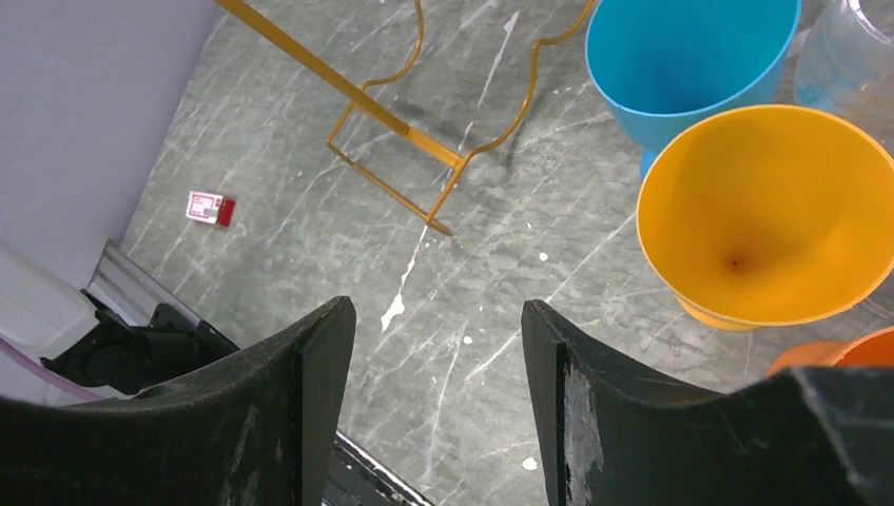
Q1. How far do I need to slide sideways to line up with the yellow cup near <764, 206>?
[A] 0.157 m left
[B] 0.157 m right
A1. [B]

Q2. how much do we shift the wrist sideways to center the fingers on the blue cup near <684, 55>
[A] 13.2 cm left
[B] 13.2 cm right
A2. [B]

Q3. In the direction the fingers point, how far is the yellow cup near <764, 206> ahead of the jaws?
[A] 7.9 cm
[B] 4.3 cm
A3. [A]

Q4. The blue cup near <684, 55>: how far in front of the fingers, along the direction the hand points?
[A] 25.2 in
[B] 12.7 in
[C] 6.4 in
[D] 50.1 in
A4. [C]

